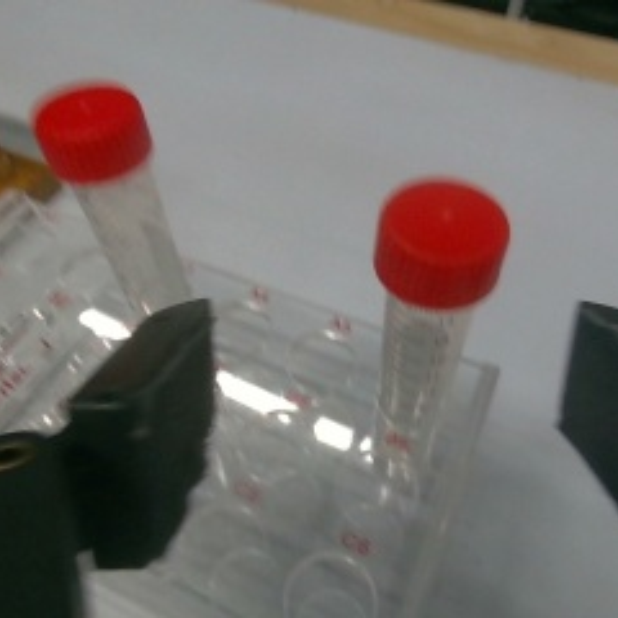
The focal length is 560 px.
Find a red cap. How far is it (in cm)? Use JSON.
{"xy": [441, 235], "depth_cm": 8.5}
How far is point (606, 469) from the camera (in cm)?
8.4
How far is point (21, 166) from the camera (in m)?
0.267
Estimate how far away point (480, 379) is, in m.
0.203
